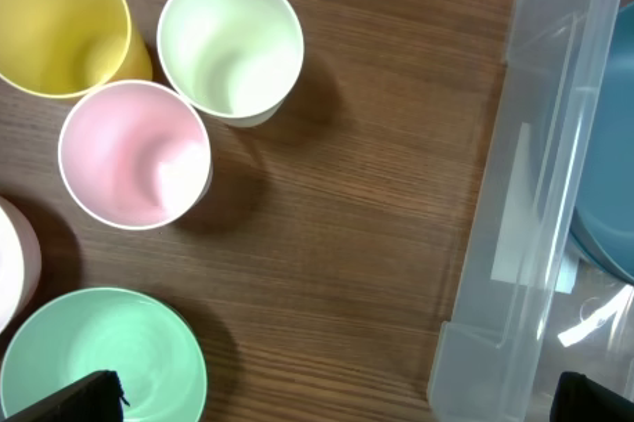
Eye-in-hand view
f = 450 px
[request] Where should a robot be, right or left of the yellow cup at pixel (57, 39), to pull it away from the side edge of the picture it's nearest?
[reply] Right.
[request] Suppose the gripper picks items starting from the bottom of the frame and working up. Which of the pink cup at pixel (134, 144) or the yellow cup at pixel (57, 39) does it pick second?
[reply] The yellow cup.
